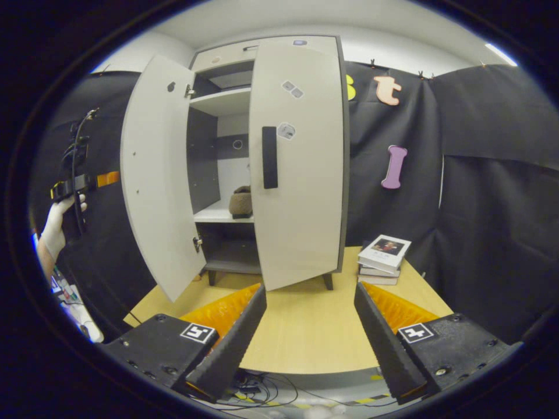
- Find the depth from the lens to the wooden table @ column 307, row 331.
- about 415 millimetres
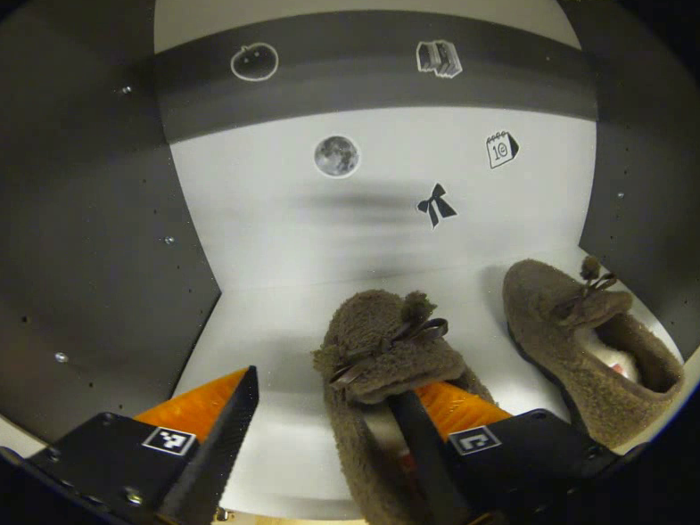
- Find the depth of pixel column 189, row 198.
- about 244 millimetres
